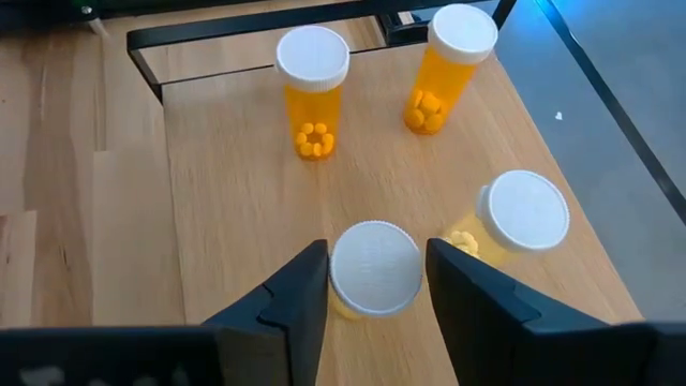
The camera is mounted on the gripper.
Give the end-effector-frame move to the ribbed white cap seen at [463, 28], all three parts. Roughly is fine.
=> Right 3 cm; up 7 cm; forward 5 cm.
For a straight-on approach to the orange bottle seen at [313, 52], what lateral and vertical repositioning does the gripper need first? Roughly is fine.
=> Left 2 cm; up 6 cm.
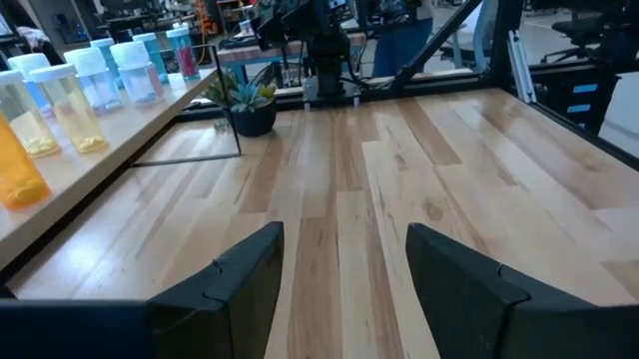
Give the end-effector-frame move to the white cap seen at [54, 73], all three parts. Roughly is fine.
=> Left 20 cm; up 5 cm; forward 14 cm.
